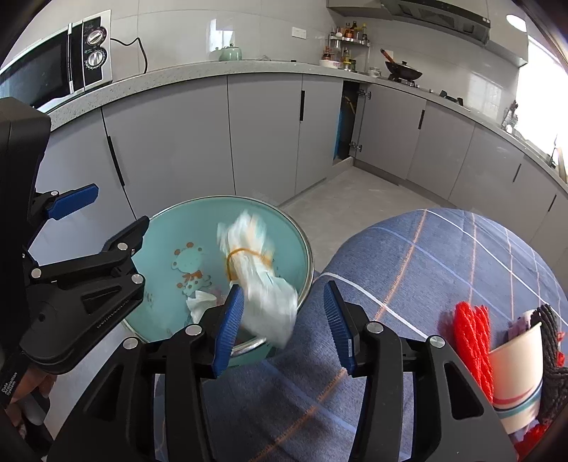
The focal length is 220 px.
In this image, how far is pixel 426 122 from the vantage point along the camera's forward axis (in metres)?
1.122

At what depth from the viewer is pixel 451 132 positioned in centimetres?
102.8

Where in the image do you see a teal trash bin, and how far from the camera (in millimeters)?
(170,227), 282 millimeters

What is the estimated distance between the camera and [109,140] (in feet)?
1.264

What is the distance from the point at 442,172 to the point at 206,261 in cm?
163.4

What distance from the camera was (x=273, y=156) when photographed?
36.33 inches

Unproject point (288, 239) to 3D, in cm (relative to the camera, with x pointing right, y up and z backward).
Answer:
(0.9, -0.8, -26.2)

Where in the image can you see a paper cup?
(518, 370)

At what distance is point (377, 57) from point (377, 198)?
143.7 cm

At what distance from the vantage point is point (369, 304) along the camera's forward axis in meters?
0.157

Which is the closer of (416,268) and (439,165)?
(416,268)

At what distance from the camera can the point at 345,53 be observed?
1.506 m

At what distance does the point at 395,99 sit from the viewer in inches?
46.45

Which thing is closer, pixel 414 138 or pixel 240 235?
pixel 240 235

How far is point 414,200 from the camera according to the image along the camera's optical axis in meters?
1.422

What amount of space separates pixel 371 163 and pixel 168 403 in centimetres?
184.5

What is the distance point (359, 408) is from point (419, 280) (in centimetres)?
12.9

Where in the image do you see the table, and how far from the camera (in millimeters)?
(444, 270), 184 millimeters

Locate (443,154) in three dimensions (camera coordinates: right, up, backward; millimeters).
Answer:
(1141, 556, -1156)

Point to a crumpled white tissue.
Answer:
(201, 302)

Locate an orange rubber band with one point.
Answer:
(231, 258)

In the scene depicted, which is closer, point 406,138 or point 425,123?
point 425,123
